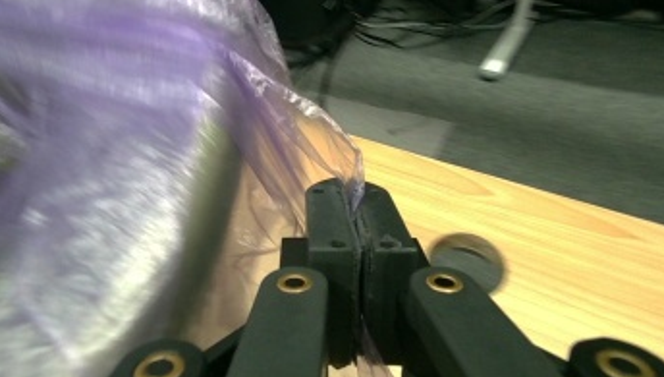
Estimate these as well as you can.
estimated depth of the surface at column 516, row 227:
29.7 centimetres
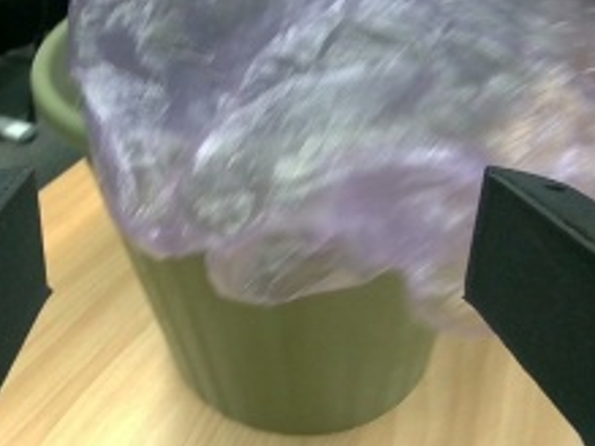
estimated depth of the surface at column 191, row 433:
32.5 centimetres
